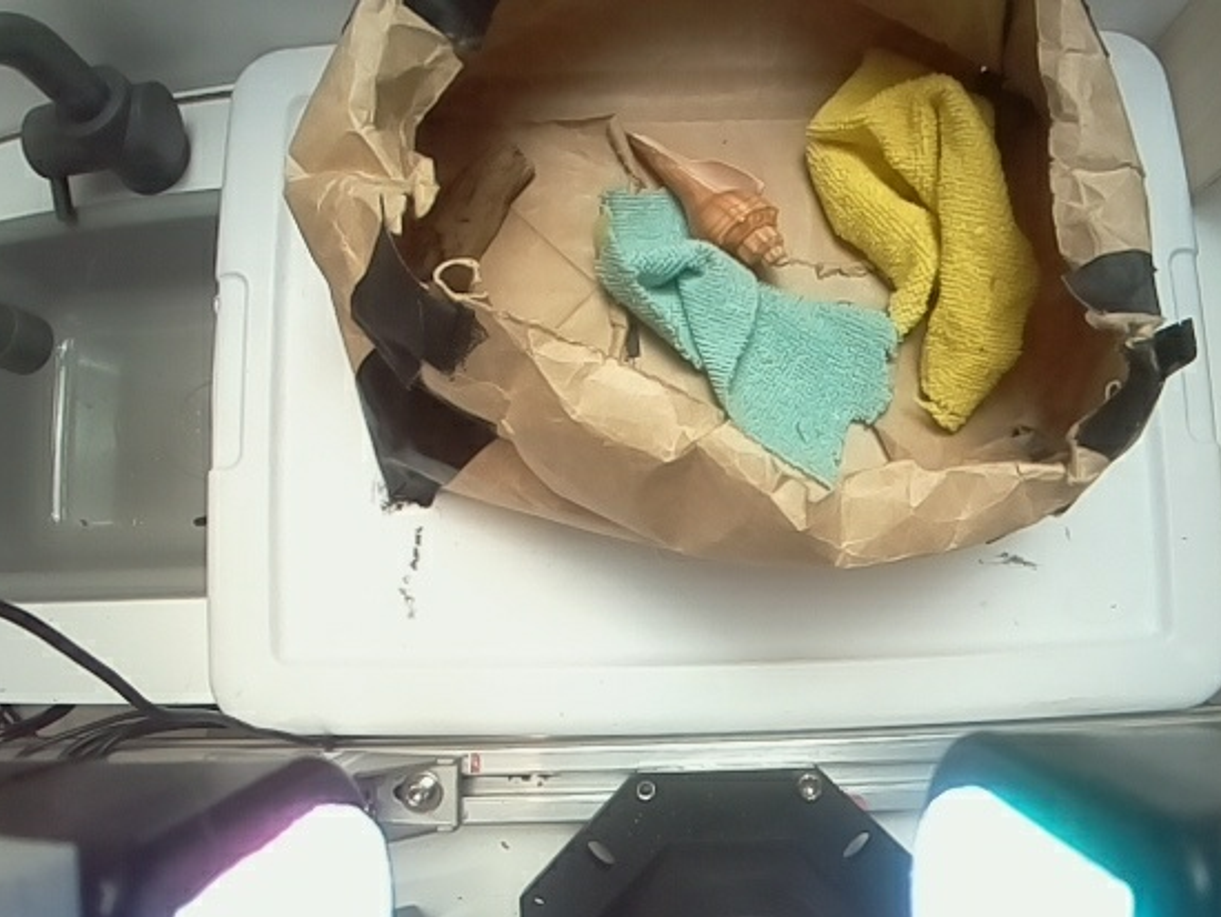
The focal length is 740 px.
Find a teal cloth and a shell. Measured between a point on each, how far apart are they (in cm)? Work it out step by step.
Teal cloth: at (764, 336), depth ≈ 30.2 cm
Shell: at (722, 203), depth ≈ 28.8 cm
Gap across the image ≈ 5.3 cm
Depth gap = 30.2 - 28.8 = 1.4 cm
Straight-line distance = sqrt(gap across the image^2 + depth gap^2) = sqrt(5.3^2 + 1.4^2) = 5.5 cm
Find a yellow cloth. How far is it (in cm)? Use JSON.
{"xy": [933, 223], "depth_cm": 28.2}
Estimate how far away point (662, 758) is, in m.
0.300
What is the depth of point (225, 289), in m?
0.326
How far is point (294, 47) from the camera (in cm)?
32.4
